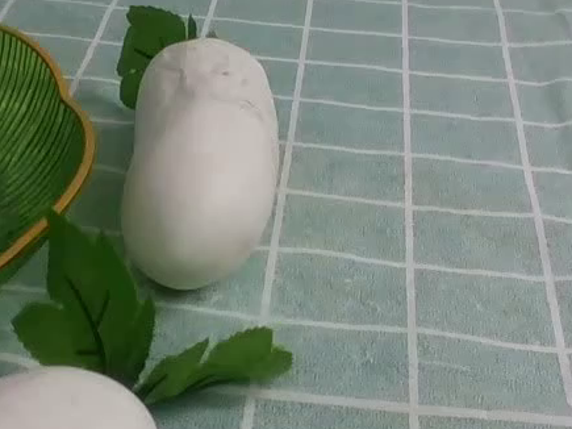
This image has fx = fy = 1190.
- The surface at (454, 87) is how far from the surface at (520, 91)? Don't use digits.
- three centimetres
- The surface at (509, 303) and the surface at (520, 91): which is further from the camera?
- the surface at (520, 91)
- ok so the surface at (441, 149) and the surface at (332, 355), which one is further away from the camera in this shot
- the surface at (441, 149)
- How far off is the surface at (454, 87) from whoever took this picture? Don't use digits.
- fifty-four centimetres
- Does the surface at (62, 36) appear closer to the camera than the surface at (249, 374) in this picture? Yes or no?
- no
